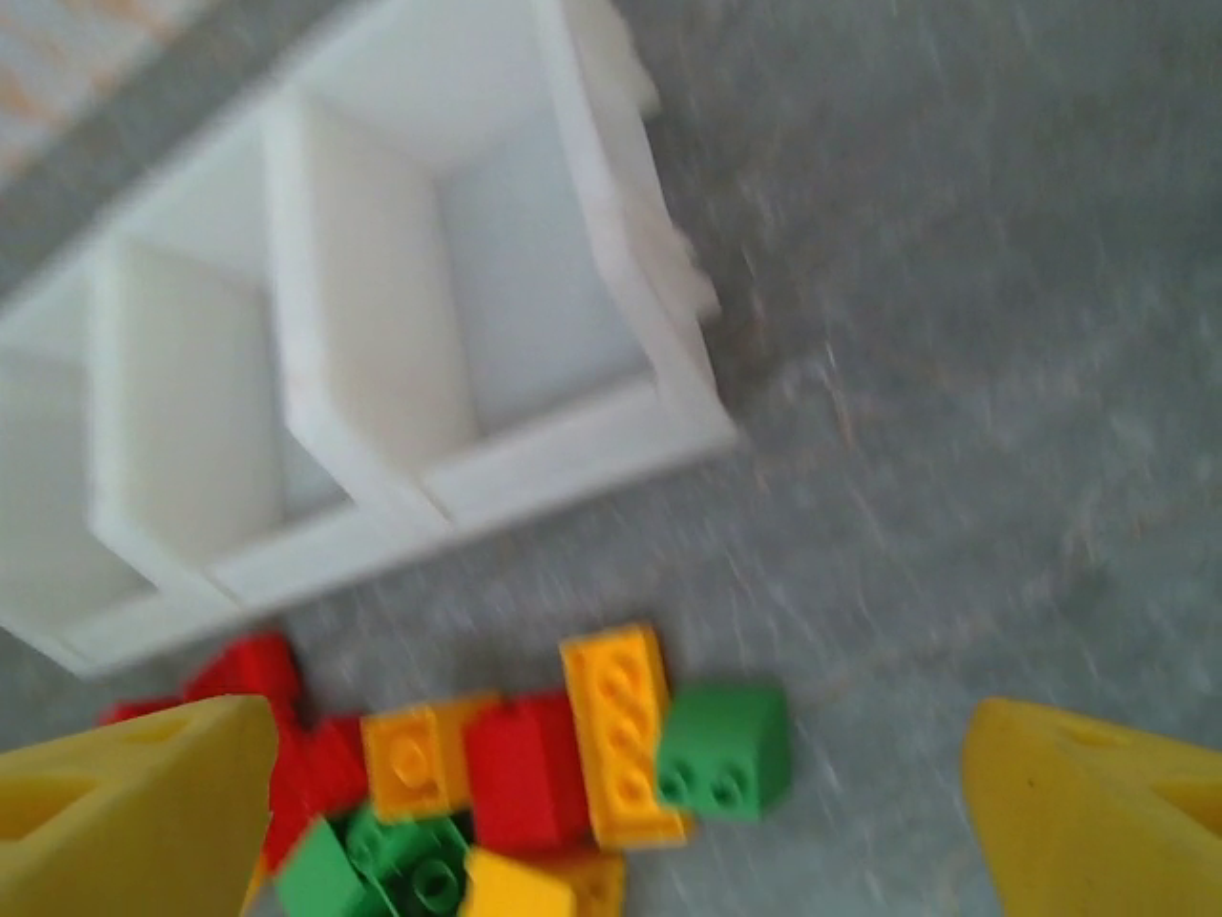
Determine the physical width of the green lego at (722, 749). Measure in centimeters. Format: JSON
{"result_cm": 3.9}
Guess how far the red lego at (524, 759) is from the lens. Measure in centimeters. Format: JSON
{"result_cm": 23.4}
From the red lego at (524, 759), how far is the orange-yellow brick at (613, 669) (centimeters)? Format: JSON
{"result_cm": 3.9}
